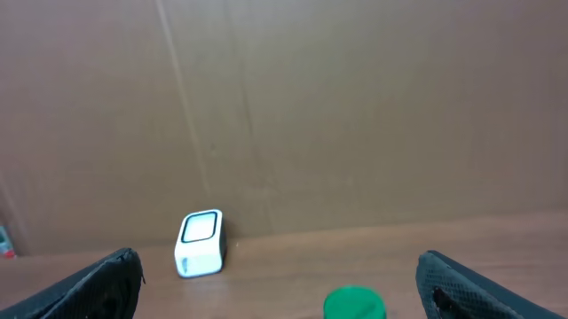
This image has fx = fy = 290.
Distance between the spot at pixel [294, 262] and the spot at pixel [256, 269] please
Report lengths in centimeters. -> 7.4 cm
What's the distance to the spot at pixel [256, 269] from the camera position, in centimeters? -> 54.6 cm
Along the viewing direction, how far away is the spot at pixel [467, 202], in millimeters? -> 578 mm
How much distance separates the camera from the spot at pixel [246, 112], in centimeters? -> 61.3 cm
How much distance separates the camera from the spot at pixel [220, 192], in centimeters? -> 67.3 cm
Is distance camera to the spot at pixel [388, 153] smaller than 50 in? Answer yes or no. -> Yes
